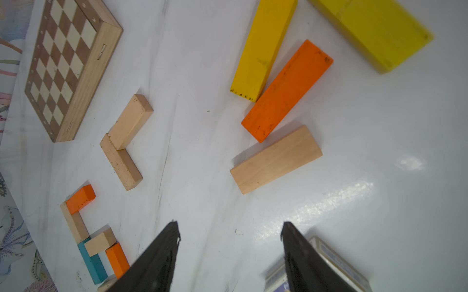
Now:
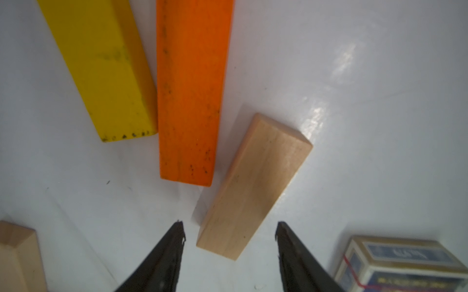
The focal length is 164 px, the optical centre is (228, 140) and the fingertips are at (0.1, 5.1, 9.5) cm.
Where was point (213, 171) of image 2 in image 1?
[266, 136]
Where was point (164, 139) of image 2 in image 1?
[256, 106]
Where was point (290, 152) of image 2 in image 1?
[310, 149]
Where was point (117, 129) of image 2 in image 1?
[240, 89]
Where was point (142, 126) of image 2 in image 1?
[252, 95]
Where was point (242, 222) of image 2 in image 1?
[262, 173]
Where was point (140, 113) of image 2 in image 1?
[255, 90]
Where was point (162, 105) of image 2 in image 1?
[266, 92]
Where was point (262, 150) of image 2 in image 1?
[297, 140]
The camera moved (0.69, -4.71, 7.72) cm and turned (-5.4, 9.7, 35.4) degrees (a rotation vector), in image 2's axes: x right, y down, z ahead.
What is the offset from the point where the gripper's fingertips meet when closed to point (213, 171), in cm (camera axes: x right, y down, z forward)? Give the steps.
In image 1: (266, 136)
Lens distortion: small
With the camera's turn undone = (266, 136) rotated by (5.4, -9.7, -35.4) degrees = (226, 109)
Disparity in y = 109 - 171 = -62 px
Pixels from centre = 109 - 140 = -31 px
Depth = (focal length * move down - pixels from centre * move ahead) / disparity = (164 * (-4.71) - (-31) * 7.72) / (-62) = (-772.44 - (-239.32)) / (-62) = -533.12 / (-62) = 8.6 cm
Right of the camera = (x - centre x) * depth / focal length = (213 - 228) * 8.6 / 164 = -0.8 cm
Down from the camera = (y - centre y) * depth / focal length = (171 - 140) * 8.6 / 164 = 1.6 cm
Offset = (right, down, depth) - fingertips = (-0.8, 1.6, 8.6) - (0.1, 5.1, 9.5) = (-0.9, -3.5, -0.9) cm
If I closed now, would that point be between the fingertips? no
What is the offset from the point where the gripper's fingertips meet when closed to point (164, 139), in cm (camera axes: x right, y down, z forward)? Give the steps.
In image 1: (256, 106)
Lens distortion: small, but non-square pixels can throw off triangulation
Depth by eye ≈ 8.1 cm
Right of the camera = (x - centre x) * depth / focal length = (164 - 228) * 8.1 / 164 = -3.2 cm
Down from the camera = (y - centre y) * depth / focal length = (139 - 140) * 8.1 / 164 = 0.0 cm
Offset = (right, down, depth) - fingertips = (-3.2, 0.0, 8.1) - (0.1, 5.1, 9.5) = (-3.3, -5.1, -1.4) cm
If I closed now, would that point be between the fingertips? no
